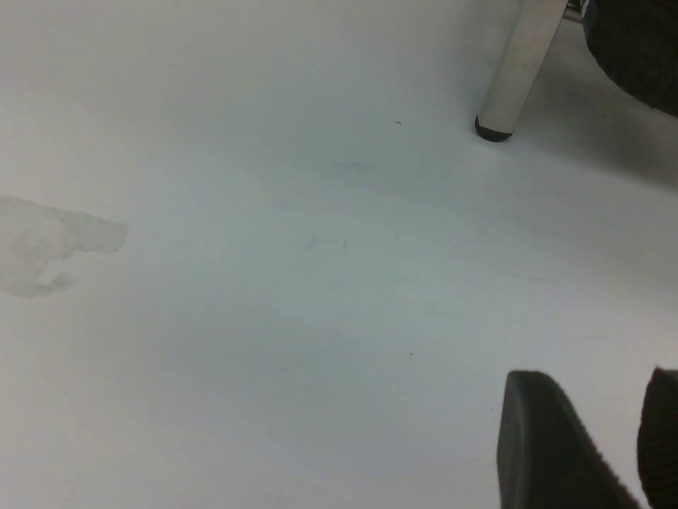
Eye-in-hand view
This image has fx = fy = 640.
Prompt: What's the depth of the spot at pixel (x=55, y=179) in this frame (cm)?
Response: 29.0

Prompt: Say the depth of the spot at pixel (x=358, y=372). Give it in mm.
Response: 247

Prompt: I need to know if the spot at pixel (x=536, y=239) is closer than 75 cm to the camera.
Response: Yes

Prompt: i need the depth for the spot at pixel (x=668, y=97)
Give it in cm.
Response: 28.5

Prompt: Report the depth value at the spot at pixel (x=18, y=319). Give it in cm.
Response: 23.8

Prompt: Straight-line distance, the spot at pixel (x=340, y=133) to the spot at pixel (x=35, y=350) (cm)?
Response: 19.2

